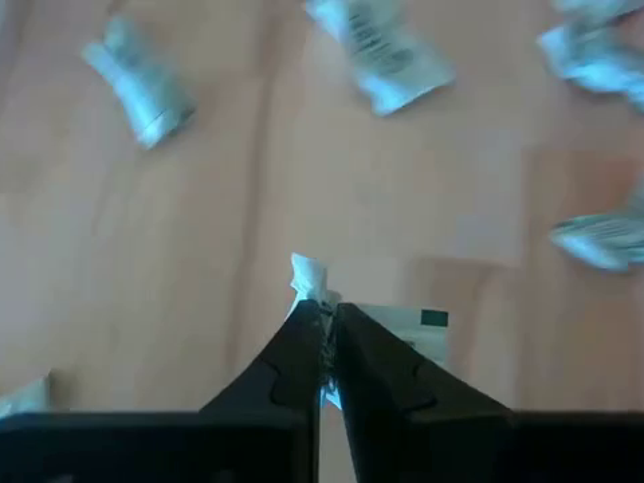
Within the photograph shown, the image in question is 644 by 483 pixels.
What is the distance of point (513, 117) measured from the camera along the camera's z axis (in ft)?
0.570

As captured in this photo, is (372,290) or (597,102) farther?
(597,102)

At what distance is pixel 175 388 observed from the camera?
145mm

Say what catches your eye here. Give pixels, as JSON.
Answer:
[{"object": "packet", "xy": [430, 344]}]

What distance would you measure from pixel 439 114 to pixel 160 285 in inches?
4.86

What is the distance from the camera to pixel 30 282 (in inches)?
5.88

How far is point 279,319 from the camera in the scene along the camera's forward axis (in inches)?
5.99

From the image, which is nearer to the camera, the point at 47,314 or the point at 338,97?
the point at 47,314

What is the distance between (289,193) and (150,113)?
2.38 inches

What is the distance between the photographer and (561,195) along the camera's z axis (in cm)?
16.8

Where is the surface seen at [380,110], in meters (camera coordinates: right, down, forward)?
(0.022, -0.051, 0.171)

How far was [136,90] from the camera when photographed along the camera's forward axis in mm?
160

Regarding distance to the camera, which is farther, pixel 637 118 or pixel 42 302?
pixel 637 118

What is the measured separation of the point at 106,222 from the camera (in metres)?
0.156

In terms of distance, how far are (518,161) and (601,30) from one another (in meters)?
0.060

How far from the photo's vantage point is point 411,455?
5.6cm

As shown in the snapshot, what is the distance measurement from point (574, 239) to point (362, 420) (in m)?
0.118

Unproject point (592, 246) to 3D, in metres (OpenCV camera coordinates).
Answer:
(0.091, 0.002, 0.154)
